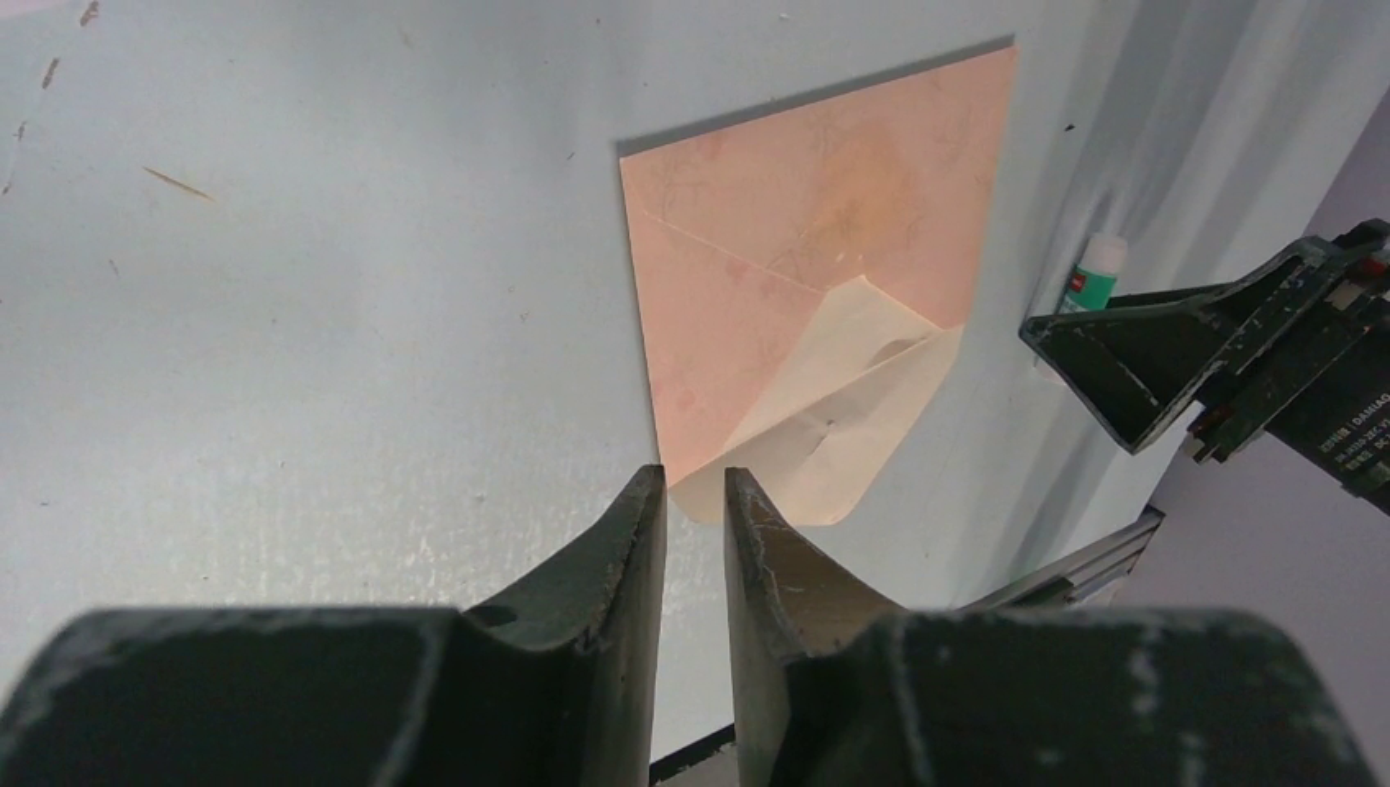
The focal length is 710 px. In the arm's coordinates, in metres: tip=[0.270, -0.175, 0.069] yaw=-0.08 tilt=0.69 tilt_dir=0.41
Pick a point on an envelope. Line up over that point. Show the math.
Envelope: at (808, 213)
Where the gripper would land: (559, 367)
Gap right in the picture ≈ 0.087 m
Gap up in the picture ≈ 0.026 m
Picture right, in the arm's axes = (cos(yaw), sin(yaw)) = (cos(-0.08), sin(-0.08)) = (0.997, -0.080)
Picture up, in the arm's axes = (-sin(yaw), cos(yaw)) = (0.080, 0.997)
Move = gap right · picture right + gap up · picture up = 0.087 · (0.997, -0.080) + 0.026 · (0.080, 0.997) = (0.089, 0.019) m
Goal = tip + move = (0.270, -0.175) + (0.089, 0.019) = (0.359, -0.156) m
Length of the move = √(0.089² + 0.019²) = 0.091 m
Already lined up (within 0.02 m)? 0.091 ≥ 0.02, so no
